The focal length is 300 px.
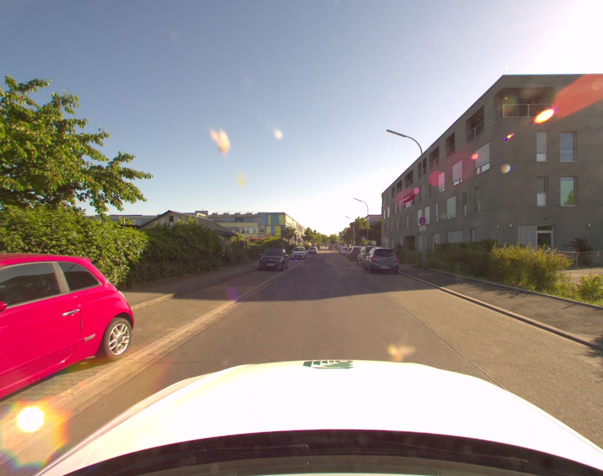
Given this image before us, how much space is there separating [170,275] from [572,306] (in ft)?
44.5

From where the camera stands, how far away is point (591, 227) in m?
22.8

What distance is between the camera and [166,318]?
668 cm

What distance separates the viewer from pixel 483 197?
27056 millimetres

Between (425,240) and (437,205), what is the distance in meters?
6.61

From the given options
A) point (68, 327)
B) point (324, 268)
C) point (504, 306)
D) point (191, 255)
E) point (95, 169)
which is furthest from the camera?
point (324, 268)

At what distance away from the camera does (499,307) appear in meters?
7.34

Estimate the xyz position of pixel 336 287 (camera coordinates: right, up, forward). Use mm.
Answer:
(1336, -1835, 11245)

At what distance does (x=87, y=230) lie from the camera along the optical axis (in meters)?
8.80

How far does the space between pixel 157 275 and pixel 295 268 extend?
11.2 metres

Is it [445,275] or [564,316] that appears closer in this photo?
[564,316]

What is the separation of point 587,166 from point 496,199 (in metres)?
7.12

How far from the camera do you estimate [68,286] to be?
3731 millimetres

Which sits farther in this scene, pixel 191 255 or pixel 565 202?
pixel 565 202

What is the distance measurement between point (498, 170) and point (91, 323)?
2900cm

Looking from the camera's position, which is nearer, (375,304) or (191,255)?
(375,304)

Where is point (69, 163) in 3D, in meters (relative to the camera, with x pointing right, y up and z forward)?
(-6.24, 1.96, 8.80)

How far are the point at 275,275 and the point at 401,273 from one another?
7.30 m

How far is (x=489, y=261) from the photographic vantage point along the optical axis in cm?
1284

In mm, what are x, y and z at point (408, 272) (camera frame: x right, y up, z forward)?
(6361, -2021, 17437)

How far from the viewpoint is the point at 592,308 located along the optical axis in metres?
6.47

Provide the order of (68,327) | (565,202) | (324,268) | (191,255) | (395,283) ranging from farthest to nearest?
1. (565,202)
2. (324,268)
3. (191,255)
4. (395,283)
5. (68,327)

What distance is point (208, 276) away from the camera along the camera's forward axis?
14.1m
